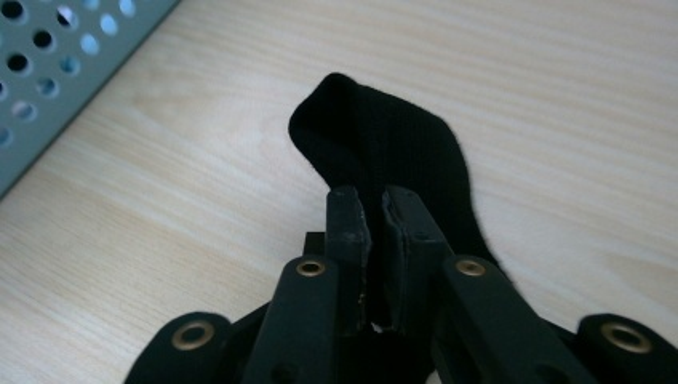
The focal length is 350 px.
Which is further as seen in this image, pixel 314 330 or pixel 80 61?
pixel 80 61

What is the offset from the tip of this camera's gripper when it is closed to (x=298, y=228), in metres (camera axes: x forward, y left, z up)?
(0.045, 0.027, -0.010)

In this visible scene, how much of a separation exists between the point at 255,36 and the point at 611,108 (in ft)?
0.648

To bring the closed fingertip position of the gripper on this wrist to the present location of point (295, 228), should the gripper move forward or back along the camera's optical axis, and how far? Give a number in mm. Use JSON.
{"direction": "forward", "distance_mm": 45}

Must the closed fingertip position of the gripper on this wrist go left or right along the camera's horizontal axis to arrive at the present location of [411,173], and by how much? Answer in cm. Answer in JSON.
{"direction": "right", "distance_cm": 2.3}

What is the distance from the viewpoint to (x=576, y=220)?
6.06 inches

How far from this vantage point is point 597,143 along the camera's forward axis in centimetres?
16.9

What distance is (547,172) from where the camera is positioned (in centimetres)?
16.4

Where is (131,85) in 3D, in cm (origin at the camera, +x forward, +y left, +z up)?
(19.3, 11.6, 5.9)

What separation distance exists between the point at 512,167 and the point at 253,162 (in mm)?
125

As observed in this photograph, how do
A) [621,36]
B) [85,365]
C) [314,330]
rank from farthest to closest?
1. [621,36]
2. [85,365]
3. [314,330]

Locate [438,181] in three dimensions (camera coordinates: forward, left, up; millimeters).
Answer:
(155, -45, 4)

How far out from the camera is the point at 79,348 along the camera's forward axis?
14.0 cm

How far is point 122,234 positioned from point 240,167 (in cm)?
6.2

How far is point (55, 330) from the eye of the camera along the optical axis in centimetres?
14.4

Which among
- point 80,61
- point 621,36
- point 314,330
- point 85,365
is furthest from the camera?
point 621,36

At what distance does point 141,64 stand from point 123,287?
0.415 ft

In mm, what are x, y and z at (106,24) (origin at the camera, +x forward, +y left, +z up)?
(179, 120, 87)

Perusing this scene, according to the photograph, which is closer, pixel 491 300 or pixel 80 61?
pixel 491 300

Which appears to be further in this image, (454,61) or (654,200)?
(454,61)

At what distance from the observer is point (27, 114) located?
162 millimetres

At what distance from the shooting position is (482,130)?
174mm

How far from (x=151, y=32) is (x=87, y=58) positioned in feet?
0.143

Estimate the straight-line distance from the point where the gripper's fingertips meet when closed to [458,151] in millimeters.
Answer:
78

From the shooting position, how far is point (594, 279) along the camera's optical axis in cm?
14.4

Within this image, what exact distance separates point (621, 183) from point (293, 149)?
0.509ft

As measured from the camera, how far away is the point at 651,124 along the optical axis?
172mm
